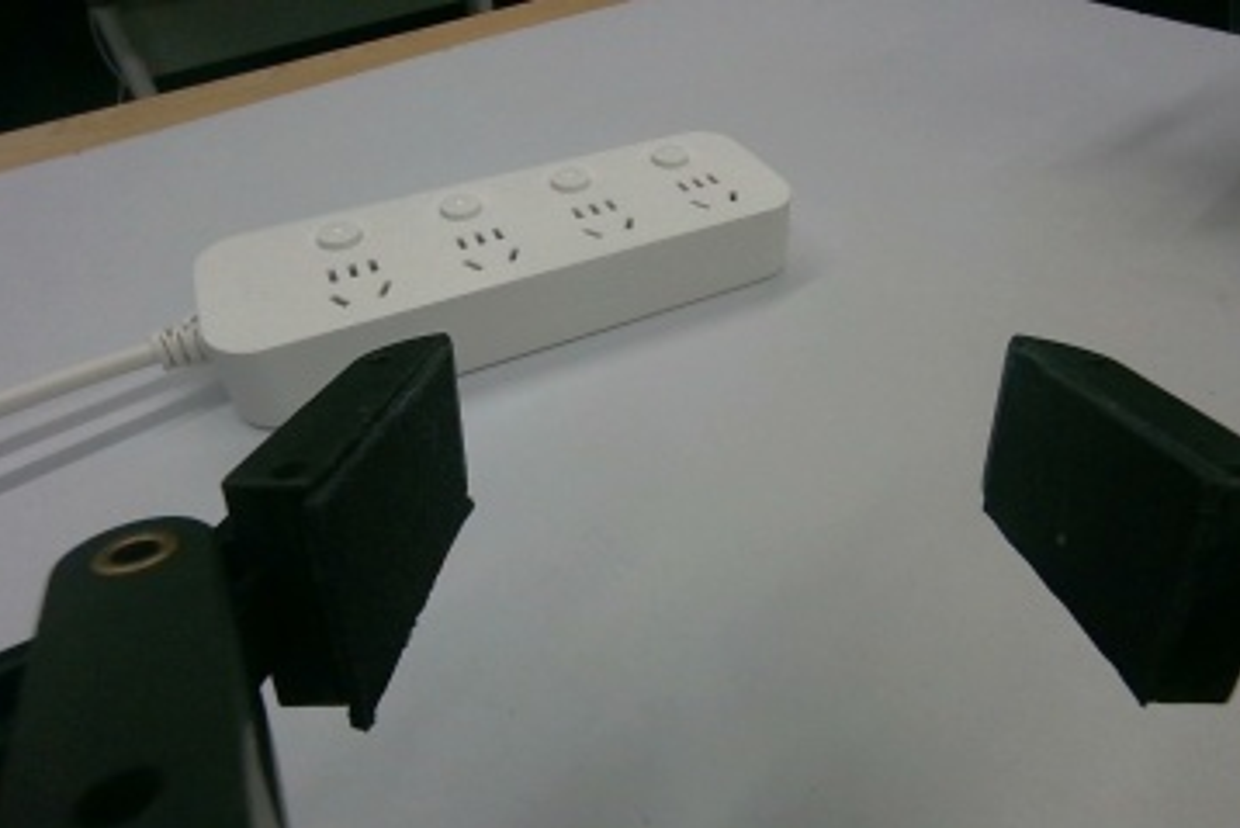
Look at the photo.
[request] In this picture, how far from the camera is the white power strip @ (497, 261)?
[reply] It's about 24.3 cm away.
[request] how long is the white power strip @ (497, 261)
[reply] It comes to about 20.1 cm.
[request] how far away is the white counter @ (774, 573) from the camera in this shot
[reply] 20.0 cm or so.
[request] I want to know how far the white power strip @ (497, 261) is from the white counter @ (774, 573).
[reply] The distance is about 13.2 cm.
